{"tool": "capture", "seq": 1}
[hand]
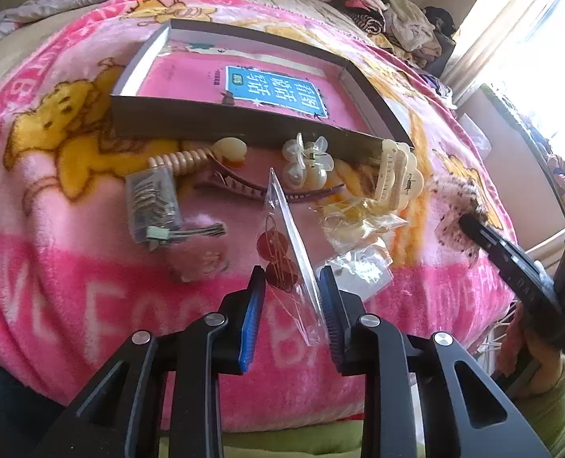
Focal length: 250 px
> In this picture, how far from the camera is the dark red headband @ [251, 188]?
18.4 cm
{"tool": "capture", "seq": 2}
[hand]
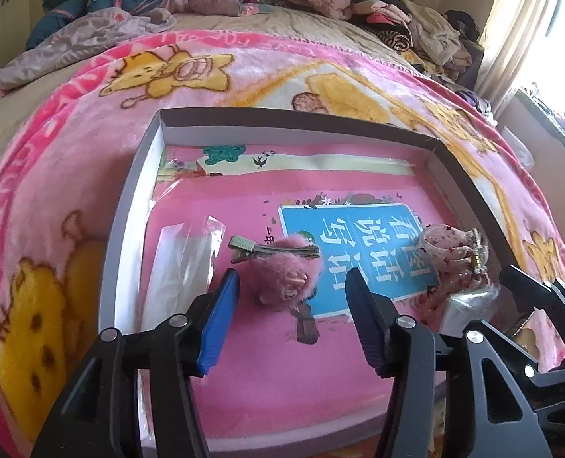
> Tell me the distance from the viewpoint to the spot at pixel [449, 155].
22.7 cm
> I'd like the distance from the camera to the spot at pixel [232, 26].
55.4 cm
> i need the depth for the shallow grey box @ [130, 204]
12.5 cm
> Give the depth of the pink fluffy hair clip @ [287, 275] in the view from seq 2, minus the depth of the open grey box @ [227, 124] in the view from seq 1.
-5.9 cm
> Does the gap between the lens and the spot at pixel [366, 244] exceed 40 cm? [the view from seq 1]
nope
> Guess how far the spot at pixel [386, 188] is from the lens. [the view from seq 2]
21.6 cm
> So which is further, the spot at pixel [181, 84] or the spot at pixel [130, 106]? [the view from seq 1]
the spot at pixel [181, 84]
